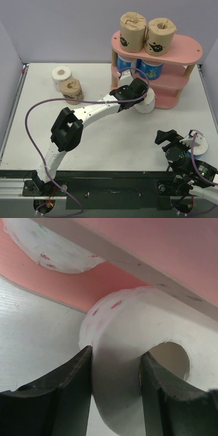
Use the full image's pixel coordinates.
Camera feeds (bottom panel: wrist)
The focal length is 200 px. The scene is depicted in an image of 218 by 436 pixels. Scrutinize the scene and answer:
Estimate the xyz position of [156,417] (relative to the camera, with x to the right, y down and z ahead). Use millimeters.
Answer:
(17, 32, 67)

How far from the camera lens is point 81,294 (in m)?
0.226

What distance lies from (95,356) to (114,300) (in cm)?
4.9

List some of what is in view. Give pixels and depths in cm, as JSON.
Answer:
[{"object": "white dotted roll", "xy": [151, 332], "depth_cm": 12.0}]

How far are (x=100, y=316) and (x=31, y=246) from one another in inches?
3.50

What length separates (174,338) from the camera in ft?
0.407

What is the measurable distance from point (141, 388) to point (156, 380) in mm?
41

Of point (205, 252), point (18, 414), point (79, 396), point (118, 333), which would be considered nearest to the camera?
point (18, 414)

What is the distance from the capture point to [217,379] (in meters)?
0.138

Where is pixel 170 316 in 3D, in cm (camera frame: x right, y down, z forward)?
(3.8, -0.7, 12.0)

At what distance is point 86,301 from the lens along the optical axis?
0.229 meters

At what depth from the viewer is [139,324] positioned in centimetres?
11.8

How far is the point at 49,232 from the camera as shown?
0.407 feet

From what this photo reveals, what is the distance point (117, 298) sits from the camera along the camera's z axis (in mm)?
144

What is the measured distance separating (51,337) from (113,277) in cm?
10.5

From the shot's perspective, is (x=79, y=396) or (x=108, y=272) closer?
(x=79, y=396)

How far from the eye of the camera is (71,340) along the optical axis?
0.829 feet

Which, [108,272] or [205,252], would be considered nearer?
[205,252]
